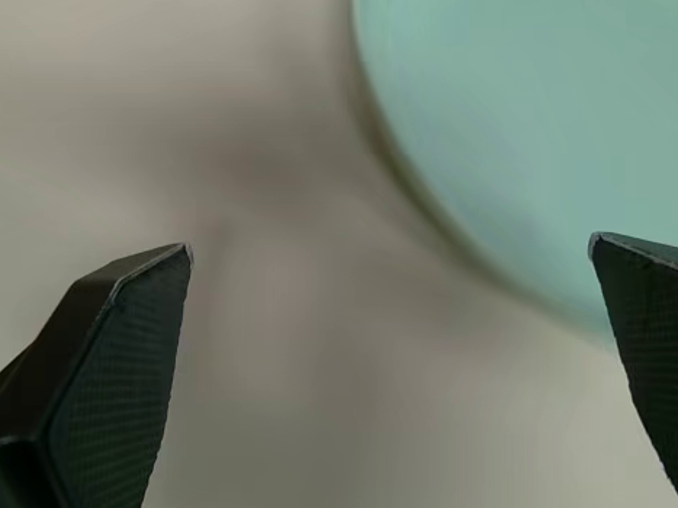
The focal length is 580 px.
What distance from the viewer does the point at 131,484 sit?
0.247 feet

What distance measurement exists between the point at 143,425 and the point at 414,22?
14.7cm

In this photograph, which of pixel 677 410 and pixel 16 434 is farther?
pixel 677 410

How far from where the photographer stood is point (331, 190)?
0.532 ft

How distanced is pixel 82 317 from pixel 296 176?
0.099 meters

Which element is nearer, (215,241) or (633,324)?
(633,324)

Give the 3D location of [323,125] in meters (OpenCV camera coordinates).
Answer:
(-0.005, -0.038, 0.168)

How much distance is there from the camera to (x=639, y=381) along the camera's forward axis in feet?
0.290

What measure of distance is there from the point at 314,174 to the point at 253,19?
2.16 inches

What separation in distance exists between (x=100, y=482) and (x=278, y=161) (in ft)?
0.353

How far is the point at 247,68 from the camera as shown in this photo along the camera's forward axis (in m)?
0.167

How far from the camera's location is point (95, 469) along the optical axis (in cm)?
6.6

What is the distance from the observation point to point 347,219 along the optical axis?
0.161 meters

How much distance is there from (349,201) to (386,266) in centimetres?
2.2

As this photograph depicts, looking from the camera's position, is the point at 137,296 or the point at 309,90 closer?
the point at 137,296

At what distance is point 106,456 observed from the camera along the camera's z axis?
69 mm

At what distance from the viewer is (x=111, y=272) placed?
0.080 metres

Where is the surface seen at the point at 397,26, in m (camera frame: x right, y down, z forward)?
(0.018, -0.071, 0.176)

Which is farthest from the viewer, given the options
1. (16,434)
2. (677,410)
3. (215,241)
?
(215,241)

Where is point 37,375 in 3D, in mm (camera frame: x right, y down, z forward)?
(-32, 13, 62)

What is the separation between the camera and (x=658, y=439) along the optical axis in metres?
0.083

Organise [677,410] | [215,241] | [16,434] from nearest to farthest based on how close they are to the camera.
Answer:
[16,434] < [677,410] < [215,241]
